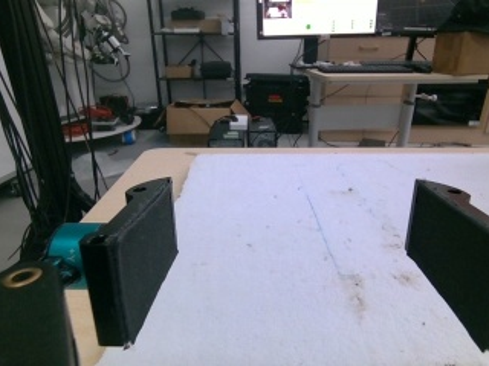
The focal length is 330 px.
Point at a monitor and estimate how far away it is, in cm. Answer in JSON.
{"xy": [306, 19], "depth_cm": 159.5}
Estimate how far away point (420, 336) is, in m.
0.17
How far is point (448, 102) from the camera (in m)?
2.57
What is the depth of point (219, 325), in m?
0.18
